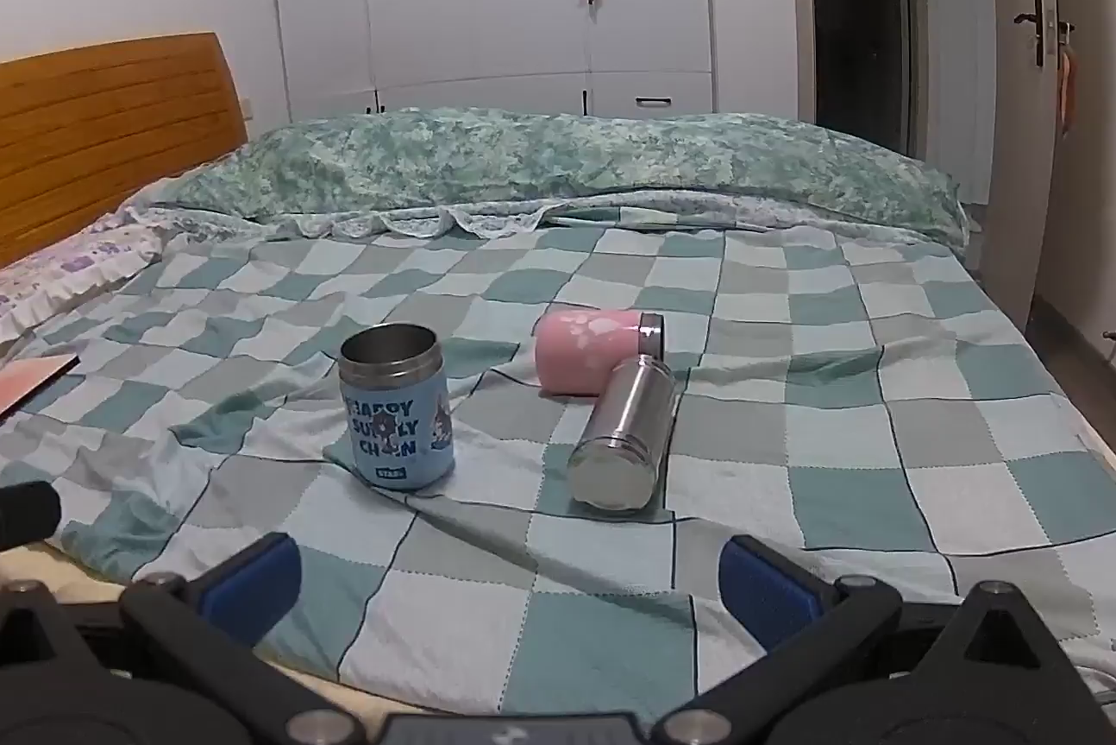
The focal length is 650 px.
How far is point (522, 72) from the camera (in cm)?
208.9
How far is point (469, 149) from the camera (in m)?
1.25
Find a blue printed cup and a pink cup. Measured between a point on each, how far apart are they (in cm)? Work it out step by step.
Blue printed cup: pixel (392, 377), depth ≈ 44.2 cm
Pink cup: pixel (579, 346), depth ≈ 56.4 cm
Offset across the image ≈ 14.5 cm
Depth offset = 56.4 − 44.2 = 12.2 cm
Straight-line distance = √(offset across the image² + depth offset²) = √(14.5² + 12.2²) = 18.9 cm
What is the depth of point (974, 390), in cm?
50.6
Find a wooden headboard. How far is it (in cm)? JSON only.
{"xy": [15, 124], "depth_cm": 115.1}
